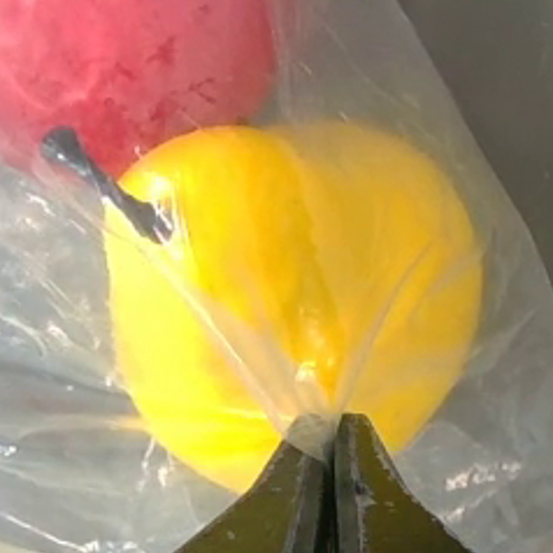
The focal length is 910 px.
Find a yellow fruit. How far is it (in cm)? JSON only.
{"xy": [312, 284], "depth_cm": 15.3}
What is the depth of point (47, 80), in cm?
16.9
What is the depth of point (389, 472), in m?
0.116
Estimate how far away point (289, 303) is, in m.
0.151
